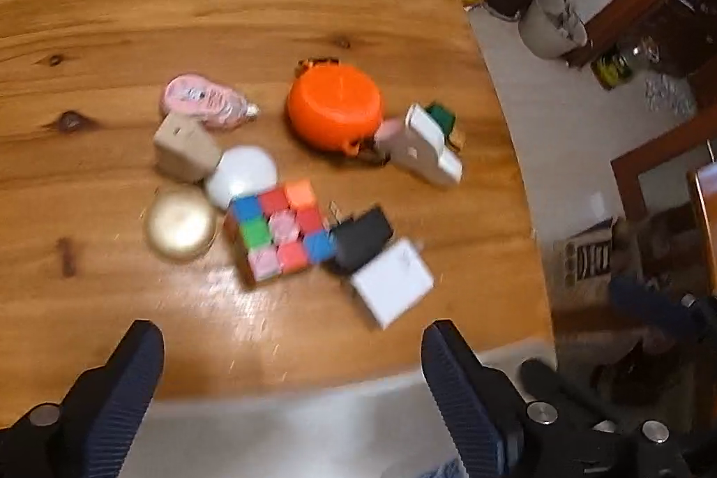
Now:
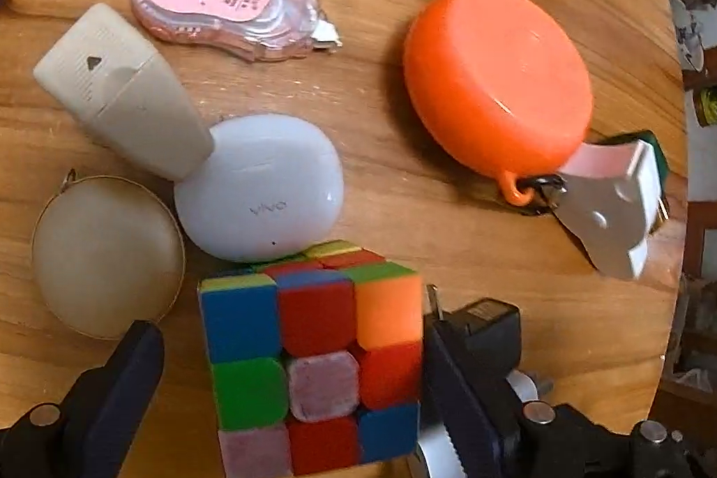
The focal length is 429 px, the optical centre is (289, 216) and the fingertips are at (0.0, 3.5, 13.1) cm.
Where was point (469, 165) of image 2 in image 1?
[327, 147]
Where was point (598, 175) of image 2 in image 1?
[395, 131]
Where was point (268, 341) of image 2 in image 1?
[258, 212]
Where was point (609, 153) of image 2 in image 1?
[399, 119]
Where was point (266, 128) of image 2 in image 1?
[237, 152]
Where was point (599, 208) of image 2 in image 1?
[409, 148]
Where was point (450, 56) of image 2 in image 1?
[302, 104]
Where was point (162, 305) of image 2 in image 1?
[210, 236]
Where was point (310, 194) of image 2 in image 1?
[263, 173]
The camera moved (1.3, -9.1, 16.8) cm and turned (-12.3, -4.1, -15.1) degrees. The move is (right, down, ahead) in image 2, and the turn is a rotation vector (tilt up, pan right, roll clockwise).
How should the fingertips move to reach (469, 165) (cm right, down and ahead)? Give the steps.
Match in image 1: (327, 147)
Lens distortion: small
Corrected for the turn = (327, 147) rotated by (12.3, 4.1, 15.1) degrees = (392, 65)
Shift in y = 65 − 165 = -100 px
Pixels from centre = 65 − 216 = -151 px
Depth = (focal length × move down − pixels from centre × move ahead) / shift = (429 × (-9.1) − (-151) × 16.8) / (-100) = (-3903.9 − (-2536.8)) / (-100) = -1367.1 / (-100) = 13.7 cm
Right of the camera ≈ 6.1 cm
Down from the camera ≈ -1.7 cm
From the fingertips = (right, down, depth) − fingertips = (6.1, -1.7, 13.7) − (0.0, 3.5, 13.1) = (6.1, -5.2, 0.6) cm
Between the fingers? no
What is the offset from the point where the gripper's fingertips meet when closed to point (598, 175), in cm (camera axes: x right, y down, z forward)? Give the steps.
Match in image 1: (395, 131)
Lens distortion: too large to triangulate
Depth ≈ 13.1 cm
Right of the camera ≈ 11.6 cm
Down from the camera ≈ -1.5 cm
From the fingertips = (right, down, depth) − fingertips = (11.6, -1.5, 13.1) − (0.0, 3.5, 13.1) = (11.6, -5.0, 0.0) cm
Between the fingers? no
